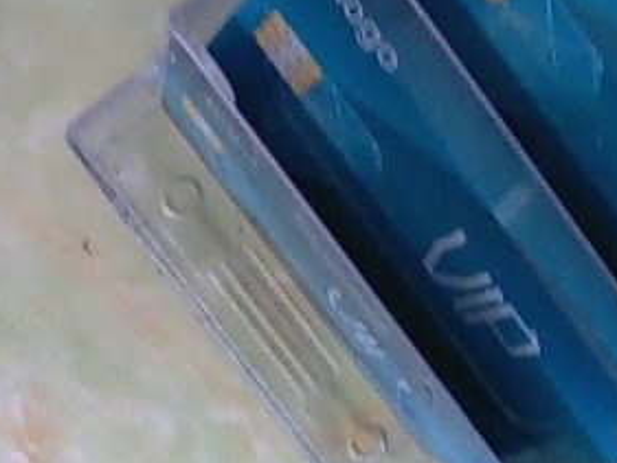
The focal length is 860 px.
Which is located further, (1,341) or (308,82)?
(1,341)

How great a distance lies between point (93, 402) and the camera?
0.565ft

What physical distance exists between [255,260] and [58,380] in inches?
1.83

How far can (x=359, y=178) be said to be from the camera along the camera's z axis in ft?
0.409

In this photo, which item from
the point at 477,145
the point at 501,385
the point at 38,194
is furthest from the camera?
the point at 38,194

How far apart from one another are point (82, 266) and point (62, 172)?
0.019 m

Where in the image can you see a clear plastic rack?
[286, 332]

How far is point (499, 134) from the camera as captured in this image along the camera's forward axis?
10.0cm

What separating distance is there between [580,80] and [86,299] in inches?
4.29

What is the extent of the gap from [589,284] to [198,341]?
0.090m

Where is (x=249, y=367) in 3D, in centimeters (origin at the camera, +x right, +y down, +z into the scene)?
(-1.2, 2.7, 17.3)

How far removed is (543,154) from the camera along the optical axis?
10.8 centimetres

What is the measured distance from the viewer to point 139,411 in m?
0.173

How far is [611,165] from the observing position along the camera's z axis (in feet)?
0.335

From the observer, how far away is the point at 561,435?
0.414 ft

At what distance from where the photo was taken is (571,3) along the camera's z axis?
0.093 m

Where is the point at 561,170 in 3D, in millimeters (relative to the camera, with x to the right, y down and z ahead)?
(32, -8, 108)

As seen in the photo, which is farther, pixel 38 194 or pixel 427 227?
pixel 38 194
